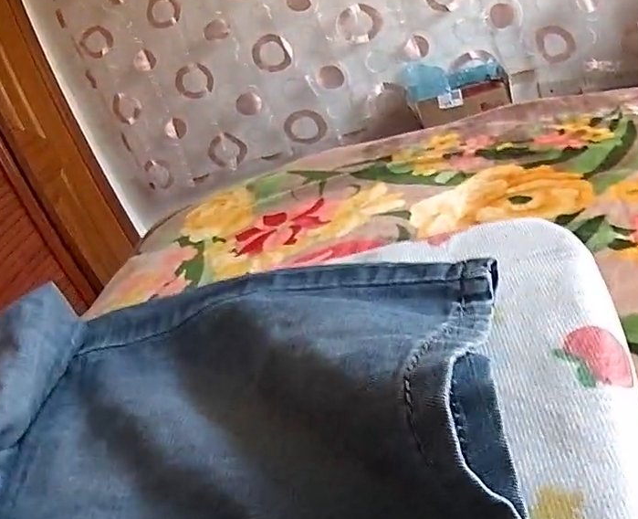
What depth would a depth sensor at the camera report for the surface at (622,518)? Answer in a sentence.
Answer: That's 0.136 metres.
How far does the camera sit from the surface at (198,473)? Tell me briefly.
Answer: 0.213 metres from the camera.
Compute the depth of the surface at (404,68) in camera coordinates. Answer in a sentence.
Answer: The surface at (404,68) sits about 1.940 metres away.
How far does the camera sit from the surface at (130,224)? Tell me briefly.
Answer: About 2.438 metres.
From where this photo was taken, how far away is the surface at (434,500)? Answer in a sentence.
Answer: It's roughly 0.153 metres from the lens.
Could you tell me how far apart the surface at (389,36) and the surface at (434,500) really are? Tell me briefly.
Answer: Around 1.958 metres, point to point.
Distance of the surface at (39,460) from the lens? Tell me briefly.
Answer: Looks like 0.279 metres.
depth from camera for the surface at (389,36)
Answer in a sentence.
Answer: It's roughly 1.901 metres from the lens.
